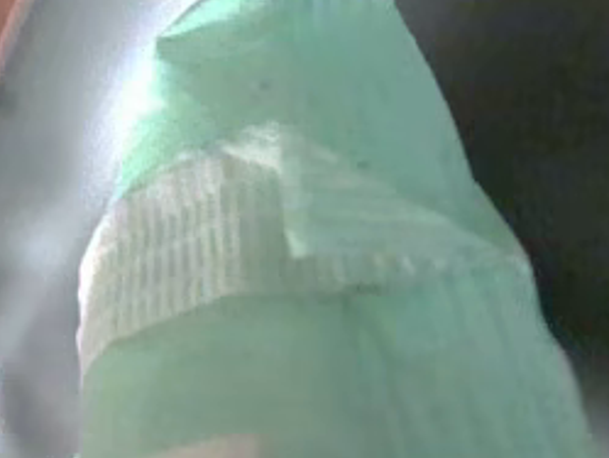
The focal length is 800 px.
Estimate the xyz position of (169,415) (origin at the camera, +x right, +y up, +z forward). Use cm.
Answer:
(-1.0, -1.4, 6.0)

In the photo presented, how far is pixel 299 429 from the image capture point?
5.8 cm

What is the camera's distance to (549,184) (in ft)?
0.328

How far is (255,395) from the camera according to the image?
2.33 inches

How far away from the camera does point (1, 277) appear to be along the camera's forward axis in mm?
139

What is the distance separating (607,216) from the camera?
0.098m

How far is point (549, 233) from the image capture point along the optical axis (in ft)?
0.333

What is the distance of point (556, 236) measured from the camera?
101 millimetres

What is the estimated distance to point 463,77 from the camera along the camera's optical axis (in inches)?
3.95

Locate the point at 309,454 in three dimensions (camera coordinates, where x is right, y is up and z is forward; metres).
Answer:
(0.000, -0.015, 0.057)

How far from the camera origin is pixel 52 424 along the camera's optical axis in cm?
14.7
